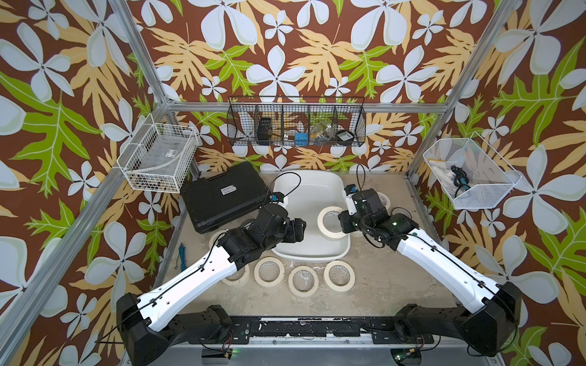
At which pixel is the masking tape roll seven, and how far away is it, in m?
(276, 281), 0.831 m
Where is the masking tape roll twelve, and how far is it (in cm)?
(339, 276), 88.0 cm
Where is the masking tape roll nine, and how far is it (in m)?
(304, 294), 0.804 m
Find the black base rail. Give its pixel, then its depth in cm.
(397, 329), 66.7 cm
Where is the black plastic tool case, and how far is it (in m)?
(219, 199), 1.031 m
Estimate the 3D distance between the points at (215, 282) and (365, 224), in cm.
40.8
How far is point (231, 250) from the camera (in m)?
0.486
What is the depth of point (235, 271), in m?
0.481
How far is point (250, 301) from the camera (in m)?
0.816
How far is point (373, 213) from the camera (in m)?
0.579
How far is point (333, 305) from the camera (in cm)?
81.1
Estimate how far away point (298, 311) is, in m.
0.802
